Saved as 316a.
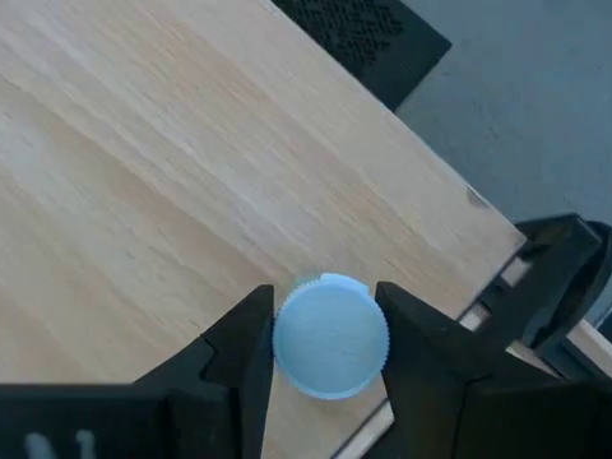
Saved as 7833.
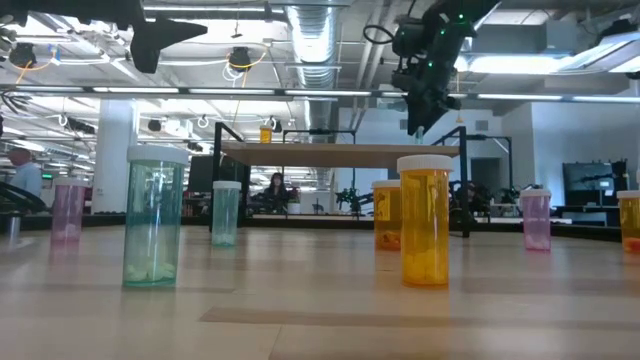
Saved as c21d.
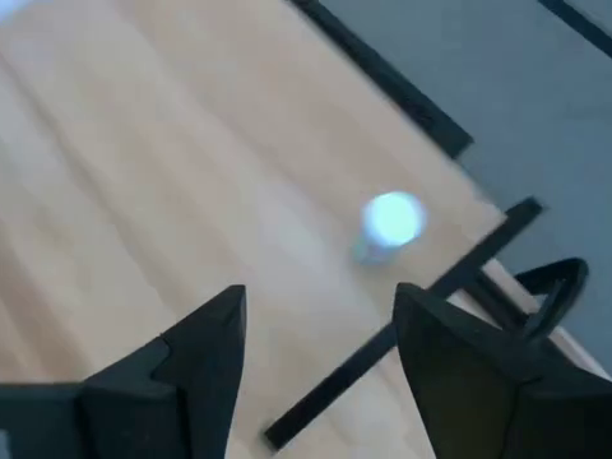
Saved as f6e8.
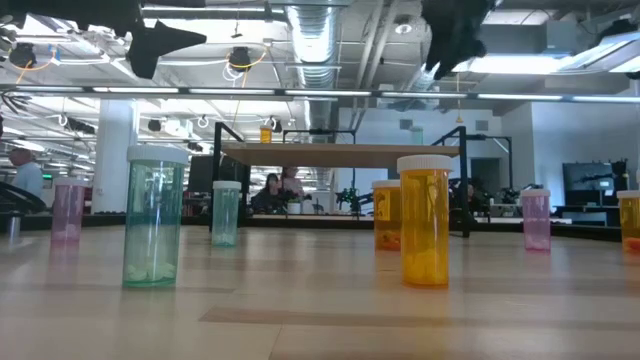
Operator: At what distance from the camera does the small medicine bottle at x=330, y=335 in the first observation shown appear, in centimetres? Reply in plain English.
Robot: About 9.0 centimeters from the camera.
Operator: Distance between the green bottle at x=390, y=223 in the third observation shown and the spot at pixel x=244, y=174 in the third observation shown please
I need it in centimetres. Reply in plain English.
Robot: About 11.3 centimeters apart.
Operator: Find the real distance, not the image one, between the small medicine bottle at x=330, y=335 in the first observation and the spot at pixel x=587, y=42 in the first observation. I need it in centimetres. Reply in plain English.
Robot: Looks like 152.7 centimeters.
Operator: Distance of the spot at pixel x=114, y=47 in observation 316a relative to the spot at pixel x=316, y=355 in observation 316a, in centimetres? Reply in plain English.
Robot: 14.0 centimeters
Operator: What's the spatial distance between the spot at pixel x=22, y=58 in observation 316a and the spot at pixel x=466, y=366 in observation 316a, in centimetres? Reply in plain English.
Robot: Somewhere around 18.2 centimeters.
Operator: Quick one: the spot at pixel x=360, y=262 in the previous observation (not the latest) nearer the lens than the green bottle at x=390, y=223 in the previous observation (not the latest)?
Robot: No
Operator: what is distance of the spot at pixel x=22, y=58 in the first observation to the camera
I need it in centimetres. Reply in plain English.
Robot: Close to 15.2 centimeters.
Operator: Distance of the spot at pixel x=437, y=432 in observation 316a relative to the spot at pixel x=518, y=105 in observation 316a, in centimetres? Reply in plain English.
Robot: Somewhere around 134.3 centimeters.
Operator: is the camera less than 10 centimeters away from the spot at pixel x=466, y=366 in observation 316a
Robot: Yes
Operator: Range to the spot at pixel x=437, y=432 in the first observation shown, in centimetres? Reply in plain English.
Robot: Somewhere near 7.1 centimeters.
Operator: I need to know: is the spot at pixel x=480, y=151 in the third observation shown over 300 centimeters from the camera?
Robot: No
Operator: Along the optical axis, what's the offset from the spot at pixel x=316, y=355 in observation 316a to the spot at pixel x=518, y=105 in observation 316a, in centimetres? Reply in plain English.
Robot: 112.6 centimeters, approximately.
